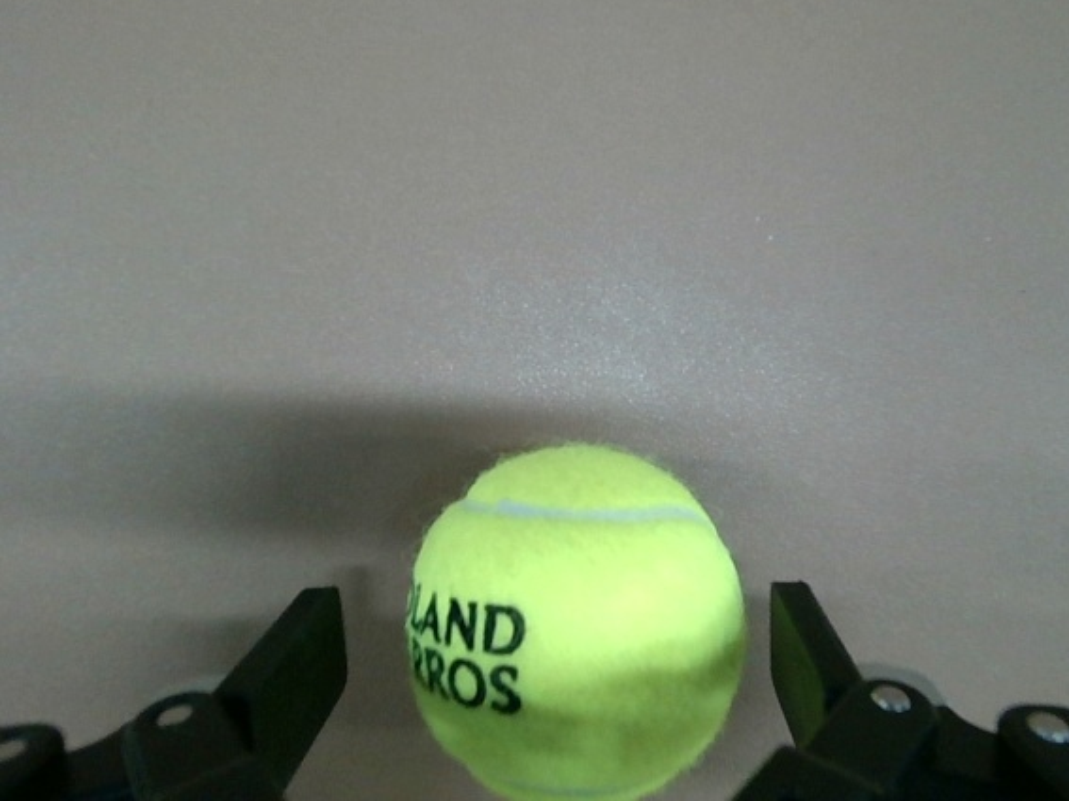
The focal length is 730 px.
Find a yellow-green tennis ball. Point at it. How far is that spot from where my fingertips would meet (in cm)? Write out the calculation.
Where the fingertips would meet: at (559, 617), depth ≈ 16.4 cm
Yellow-green tennis ball: at (575, 621), depth ≈ 11.7 cm
Ahead = object depth - fingertip depth = 11.7 - 16.4 = -4.7 cm
Right of the fingertips ≈ 0.6 cm
Down from the fingertips ≈ -1.6 cm
Distance = √(ahead² + right² + down²) = √((-4.7)² + 0.6² + (-1.6)²) = 5.0 cm
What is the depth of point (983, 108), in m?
0.202
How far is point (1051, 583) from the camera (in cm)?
19.0
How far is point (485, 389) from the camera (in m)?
0.180
